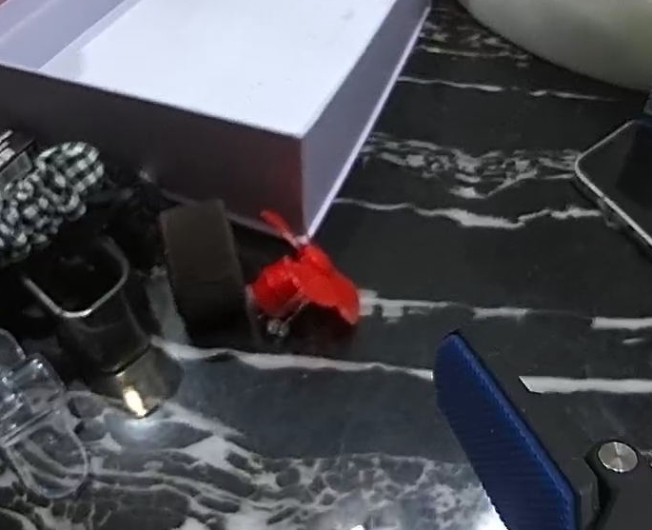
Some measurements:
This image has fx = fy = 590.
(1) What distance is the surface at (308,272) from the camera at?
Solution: 20.8 cm
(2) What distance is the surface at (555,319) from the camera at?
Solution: 23.0 cm
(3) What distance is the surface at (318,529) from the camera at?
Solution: 18.2 cm
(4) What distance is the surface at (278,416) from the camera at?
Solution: 20.6 cm
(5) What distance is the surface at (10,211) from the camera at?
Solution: 17.9 cm
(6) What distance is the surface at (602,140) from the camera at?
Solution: 29.4 cm
